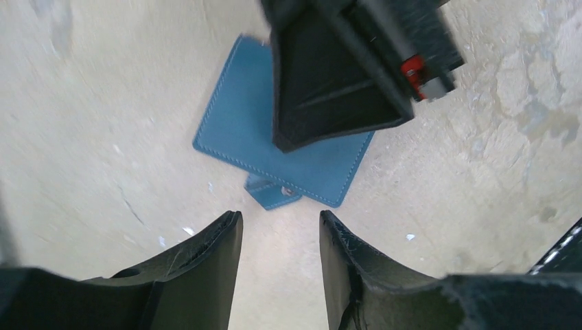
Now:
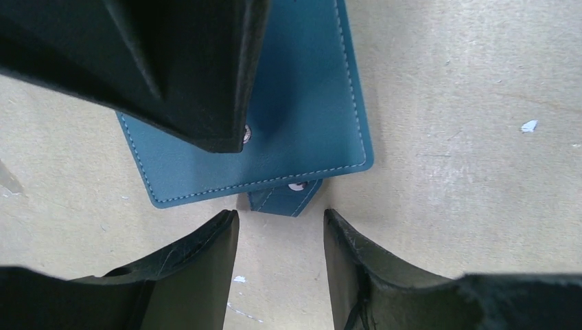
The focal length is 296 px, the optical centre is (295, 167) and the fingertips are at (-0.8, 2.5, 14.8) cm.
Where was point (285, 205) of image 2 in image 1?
[268, 198]
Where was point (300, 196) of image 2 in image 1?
[280, 198]
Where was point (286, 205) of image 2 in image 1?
[268, 199]
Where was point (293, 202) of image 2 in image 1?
[273, 199]
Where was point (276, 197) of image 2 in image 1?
[267, 190]
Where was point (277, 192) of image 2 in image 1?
[272, 187]
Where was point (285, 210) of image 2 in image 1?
[265, 202]
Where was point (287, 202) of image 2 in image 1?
[271, 197]
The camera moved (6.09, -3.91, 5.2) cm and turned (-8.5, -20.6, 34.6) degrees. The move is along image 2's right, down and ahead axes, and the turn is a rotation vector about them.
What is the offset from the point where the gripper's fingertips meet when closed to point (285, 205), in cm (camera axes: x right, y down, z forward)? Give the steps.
Same point in image 1: (268, 198)
Lens distortion: small
With the camera's turn undone = (268, 198) rotated by (8.5, 20.6, -34.6) degrees = (380, 134)
Shift in x = 380 - 285 = 95 px
Pixels from centre = 380 - 295 = 85 px
Depth = (focal length × move right - pixels from centre × move ahead) / shift = (296 × 6.09 - 85 × 5.2) / 95 = (1802.64 - 442) / 95 = 1360.64 / 95 = 14.3 cm
Right of the camera = (x - centre x) × depth / focal length = (285 - 295) × 14.3 / 296 = -0.5 cm
Down from the camera = (y - centre y) × depth / focal length = (205 - 167) × 14.3 / 296 = 1.8 cm
From the fingertips = (right, down, depth) - fingertips = (-0.5, 1.8, 14.3) - (-0.8, 2.5, 14.8) = (0.3, -0.7, -0.5) cm
Would closing now pinch that exact spot? yes
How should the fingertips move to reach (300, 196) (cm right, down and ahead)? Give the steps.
Same point in image 1: (280, 198)
Lens distortion: small
With the camera's turn undone = (280, 198) rotated by (8.5, 20.6, -34.6) degrees = (391, 127)
Shift in x = 391 - 300 = 91 px
Pixels from centre = 391 - 295 = 96 px
Depth = (focal length × move right - pixels from centre × move ahead) / shift = (296 × 6.09 - 96 × 5.2) / 91 = (1802.64 - 499.2) / 91 = 1303.44 / 91 = 14.3 cm
Right of the camera = (x - centre x) × depth / focal length = (300 - 295) × 14.3 / 296 = 0.2 cm
Down from the camera = (y - centre y) × depth / focal length = (196 - 167) × 14.3 / 296 = 1.4 cm
From the fingertips = (right, down, depth) - fingertips = (0.2, 1.4, 14.3) - (-0.8, 2.5, 14.8) = (1.0, -1.1, -0.5) cm
Would closing now pinch that exact spot? maybe
